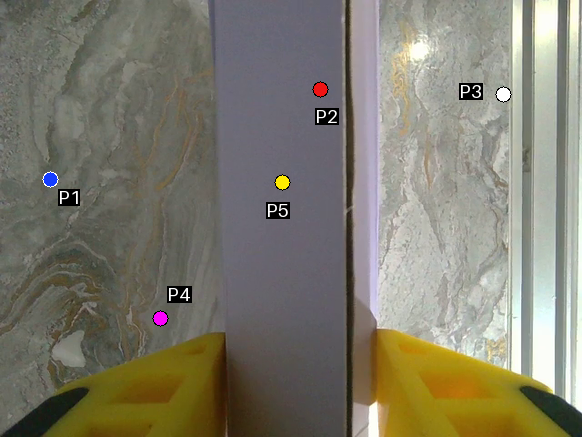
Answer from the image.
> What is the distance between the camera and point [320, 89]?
Depth: 7.1 centimeters.
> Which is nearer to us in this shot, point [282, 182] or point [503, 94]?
Point [282, 182] is closer to the camera.
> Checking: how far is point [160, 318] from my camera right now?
Roughly 21.4 centimeters from the viewpoint.
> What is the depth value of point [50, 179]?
Maybe 20.0 centimeters.
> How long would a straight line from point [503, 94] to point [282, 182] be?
About 24.8 centimeters, straight-line.
